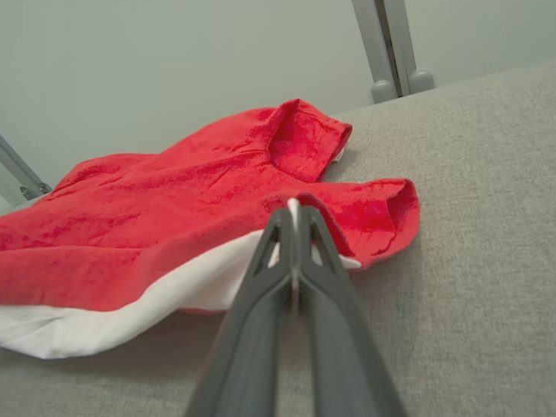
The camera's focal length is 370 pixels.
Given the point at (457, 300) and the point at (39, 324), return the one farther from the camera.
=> the point at (39, 324)
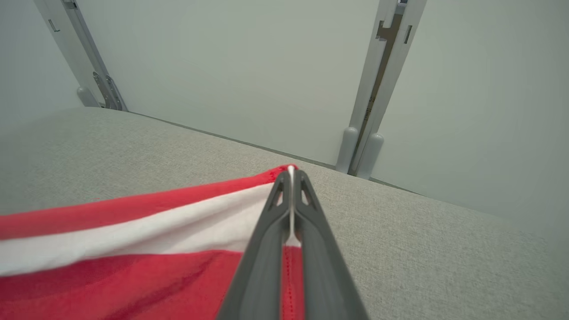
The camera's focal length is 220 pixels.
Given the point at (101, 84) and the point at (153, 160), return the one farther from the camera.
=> the point at (101, 84)
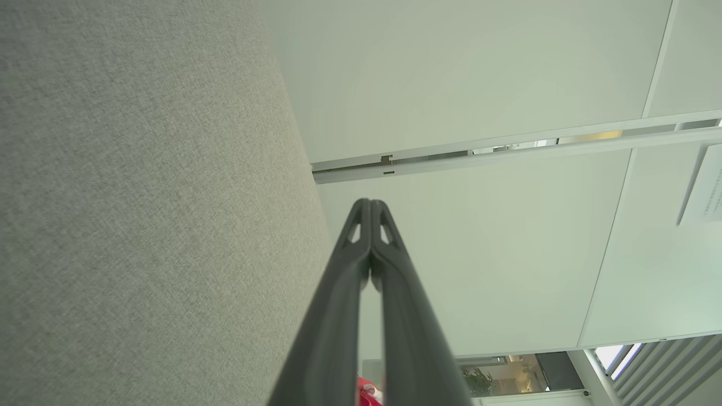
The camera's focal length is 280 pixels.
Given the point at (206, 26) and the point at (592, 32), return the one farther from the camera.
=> the point at (592, 32)
